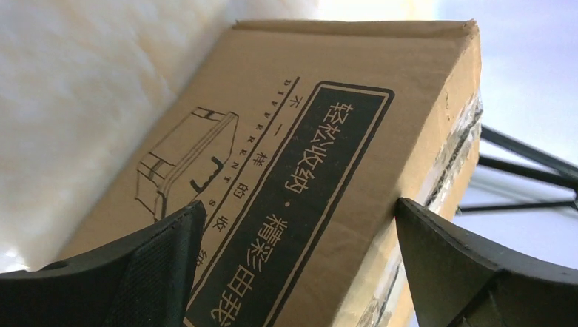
Input: Camera-to-spot at <387, 15> range? (Unit: cm)
Output: 44.6
Input: Any idea how far the spot at <531, 43> is from the spot at <163, 234>? (Unit: cm)
Output: 69.3
Input: Give an estimate of the distance between the spot at <282, 322> and the spot at <387, 15>. (Unit: cm)
Output: 44.4
Input: How far away from the viewer does the spot at <282, 322> sit? (Unit: cm)
Output: 12.6
